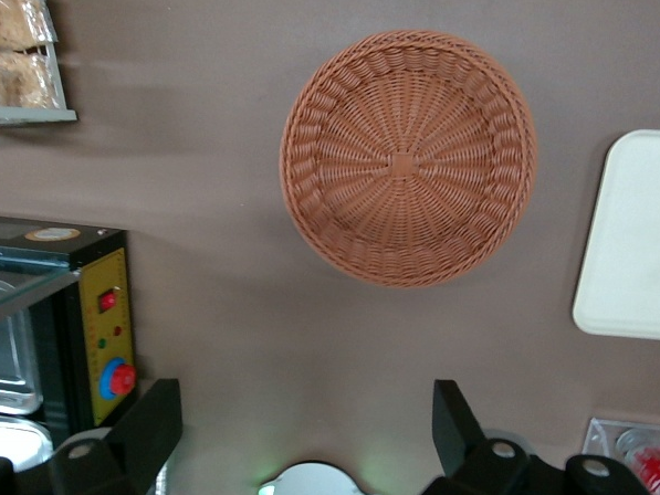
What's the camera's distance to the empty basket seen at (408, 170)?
Close to 0.531 m.

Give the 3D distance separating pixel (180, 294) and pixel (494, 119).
I'd say 0.488 m.

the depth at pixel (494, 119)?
Roughly 0.491 m.

